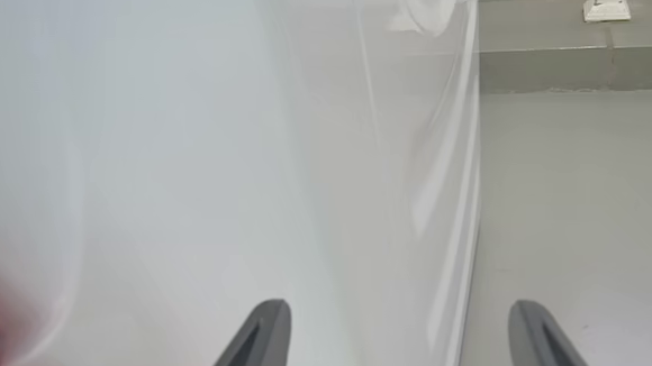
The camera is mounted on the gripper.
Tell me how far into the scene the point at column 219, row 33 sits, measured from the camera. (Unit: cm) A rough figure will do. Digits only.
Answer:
13
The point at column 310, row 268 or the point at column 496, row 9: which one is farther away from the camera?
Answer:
point at column 496, row 9
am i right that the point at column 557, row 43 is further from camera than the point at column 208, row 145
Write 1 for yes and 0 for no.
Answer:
1
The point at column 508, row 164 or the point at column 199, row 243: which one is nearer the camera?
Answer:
point at column 199, row 243
